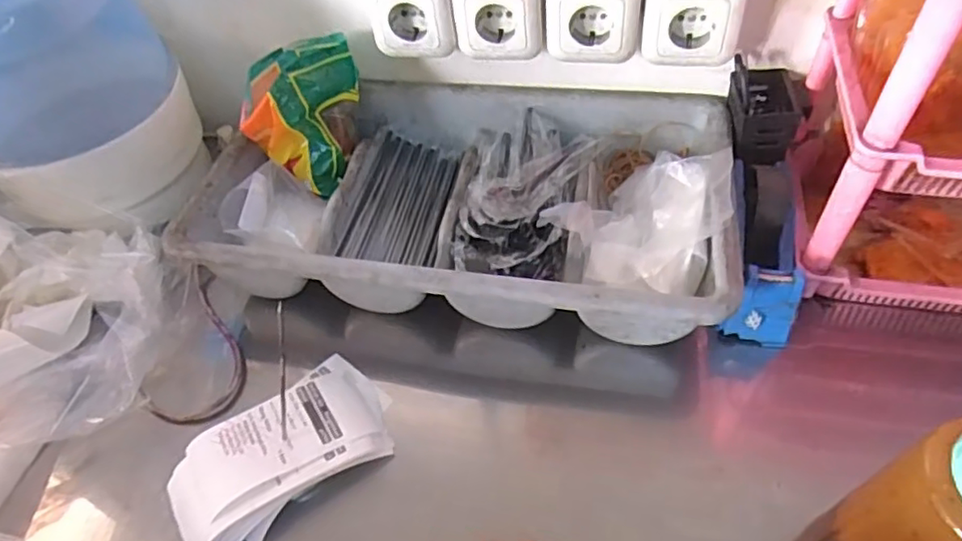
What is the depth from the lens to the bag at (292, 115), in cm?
64.1
